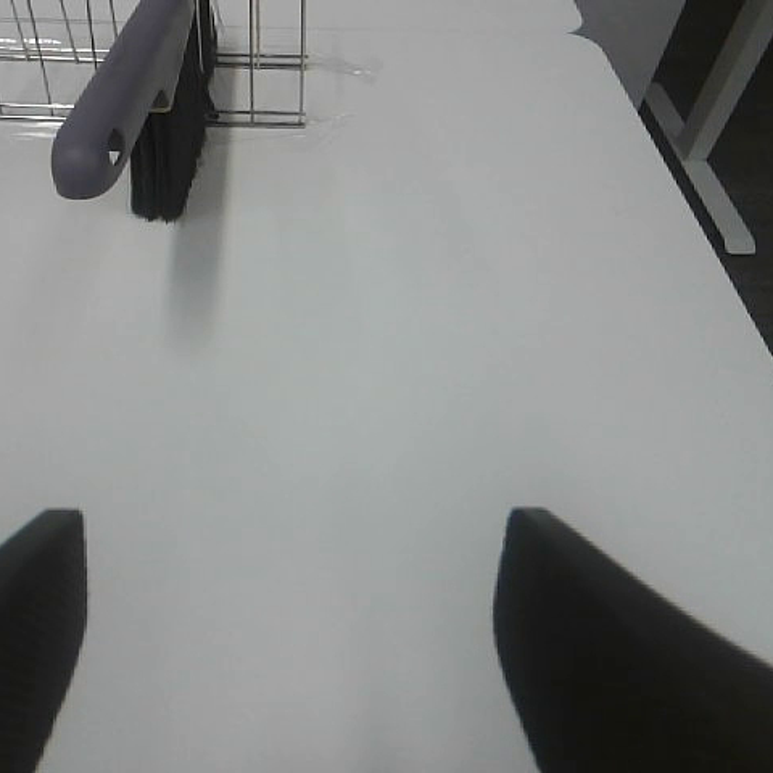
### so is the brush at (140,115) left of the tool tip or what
Yes

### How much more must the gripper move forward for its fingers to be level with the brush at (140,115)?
Estimated 30.9 centimetres.

